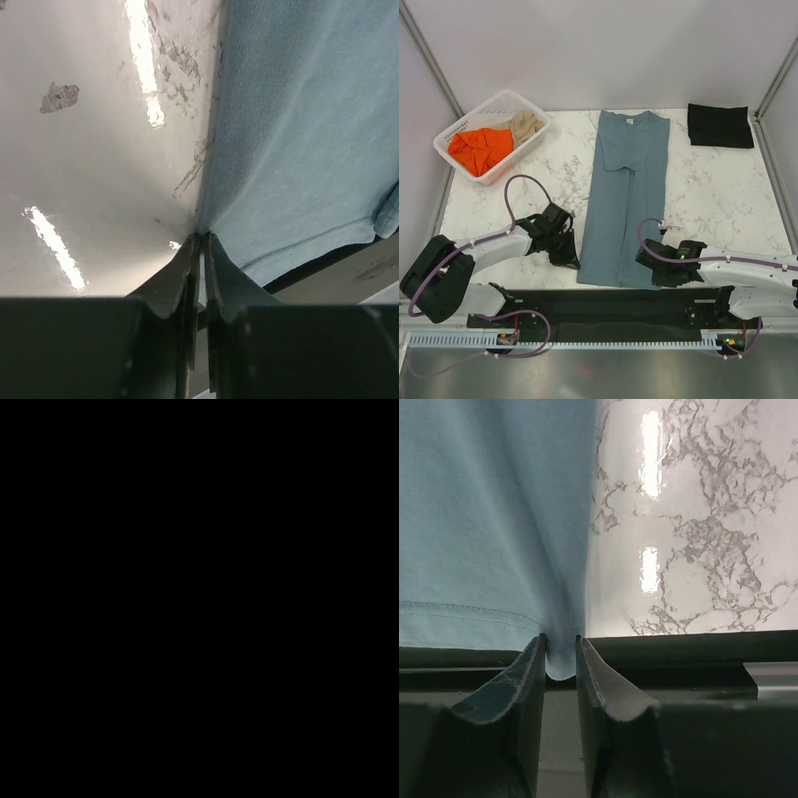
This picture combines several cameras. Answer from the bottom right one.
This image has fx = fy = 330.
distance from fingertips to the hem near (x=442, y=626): 0.063m
